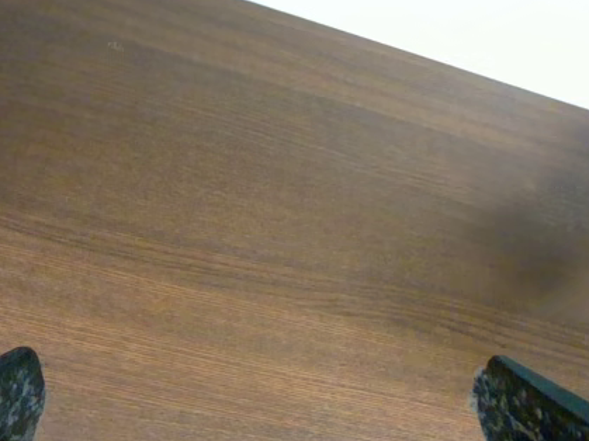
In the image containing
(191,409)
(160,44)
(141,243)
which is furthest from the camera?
(160,44)

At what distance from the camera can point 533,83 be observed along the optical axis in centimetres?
69.4

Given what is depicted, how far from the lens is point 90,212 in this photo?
1.283 ft

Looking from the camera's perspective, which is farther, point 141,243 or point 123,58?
point 123,58

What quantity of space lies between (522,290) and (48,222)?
0.469m

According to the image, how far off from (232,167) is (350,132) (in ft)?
0.521

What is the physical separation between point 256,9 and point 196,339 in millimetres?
458

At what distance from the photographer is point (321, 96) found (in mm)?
558

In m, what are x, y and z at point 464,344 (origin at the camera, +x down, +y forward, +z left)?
(0.116, 0.436, -0.159)

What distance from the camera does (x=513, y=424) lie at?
0.285 ft

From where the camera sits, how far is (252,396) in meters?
0.353

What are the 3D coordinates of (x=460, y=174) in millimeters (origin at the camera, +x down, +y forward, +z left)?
(-55, 558, -199)

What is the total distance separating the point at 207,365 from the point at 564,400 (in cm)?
31.2

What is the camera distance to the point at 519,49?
64.9 centimetres

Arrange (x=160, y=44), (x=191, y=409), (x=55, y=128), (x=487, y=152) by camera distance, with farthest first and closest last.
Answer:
(x=487, y=152), (x=160, y=44), (x=55, y=128), (x=191, y=409)

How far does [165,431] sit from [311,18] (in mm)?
548

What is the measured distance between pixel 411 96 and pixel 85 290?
466 mm

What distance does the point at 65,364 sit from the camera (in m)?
0.324

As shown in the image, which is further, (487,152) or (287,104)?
(487,152)

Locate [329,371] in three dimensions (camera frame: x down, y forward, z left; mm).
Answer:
(126, 383, -29)

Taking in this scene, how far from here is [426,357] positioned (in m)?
0.416

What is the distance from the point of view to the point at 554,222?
1.846 feet

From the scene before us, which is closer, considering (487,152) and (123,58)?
(123,58)
